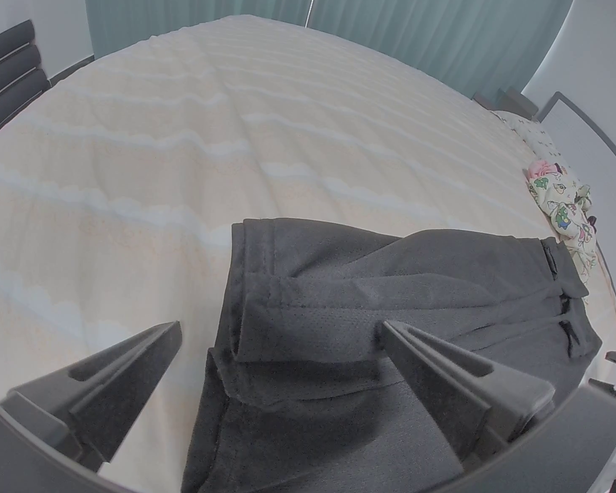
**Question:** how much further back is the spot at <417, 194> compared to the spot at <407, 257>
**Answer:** 60 mm behind.

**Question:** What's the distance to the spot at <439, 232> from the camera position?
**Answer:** Its depth is about 178 mm.

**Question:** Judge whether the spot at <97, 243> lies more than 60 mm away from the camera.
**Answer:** yes

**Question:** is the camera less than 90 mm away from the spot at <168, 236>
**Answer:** no

